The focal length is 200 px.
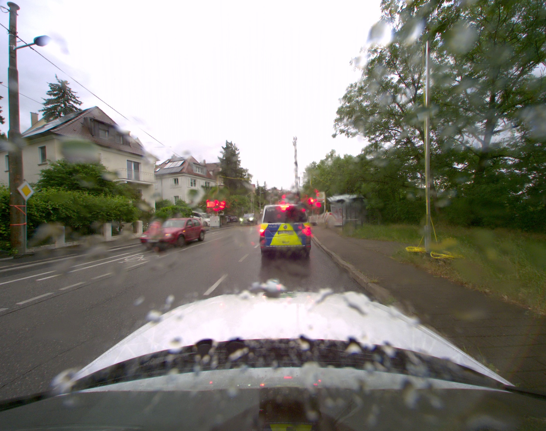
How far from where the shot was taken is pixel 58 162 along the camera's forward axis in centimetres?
1353

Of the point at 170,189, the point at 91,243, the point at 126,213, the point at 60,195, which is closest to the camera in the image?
the point at 60,195

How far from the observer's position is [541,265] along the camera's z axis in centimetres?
398

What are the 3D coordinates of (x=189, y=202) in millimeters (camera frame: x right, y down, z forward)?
(-15119, -2027, 35247)

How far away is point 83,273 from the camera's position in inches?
219

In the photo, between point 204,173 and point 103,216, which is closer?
point 103,216

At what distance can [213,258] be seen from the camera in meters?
7.29

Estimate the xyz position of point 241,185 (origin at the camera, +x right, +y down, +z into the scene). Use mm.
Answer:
(-8699, -6913, 49948)

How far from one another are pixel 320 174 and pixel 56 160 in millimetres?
28652

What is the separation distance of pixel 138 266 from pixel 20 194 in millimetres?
6193

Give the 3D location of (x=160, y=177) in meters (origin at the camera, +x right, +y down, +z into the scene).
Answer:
(-20.27, -6.32, 35.69)

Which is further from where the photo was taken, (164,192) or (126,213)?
(164,192)

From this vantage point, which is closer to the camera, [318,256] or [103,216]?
[318,256]

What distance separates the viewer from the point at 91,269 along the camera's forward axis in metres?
5.84

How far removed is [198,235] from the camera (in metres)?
11.8

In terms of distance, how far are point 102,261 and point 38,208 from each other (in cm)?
467

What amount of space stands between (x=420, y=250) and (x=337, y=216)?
13749 mm

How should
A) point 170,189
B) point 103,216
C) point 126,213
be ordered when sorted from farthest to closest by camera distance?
point 170,189 → point 126,213 → point 103,216

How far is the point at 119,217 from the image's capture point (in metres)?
12.6

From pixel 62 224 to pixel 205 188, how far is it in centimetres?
2905

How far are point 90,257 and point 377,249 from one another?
11.1 meters

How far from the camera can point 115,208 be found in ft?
40.3

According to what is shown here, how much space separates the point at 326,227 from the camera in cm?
1896
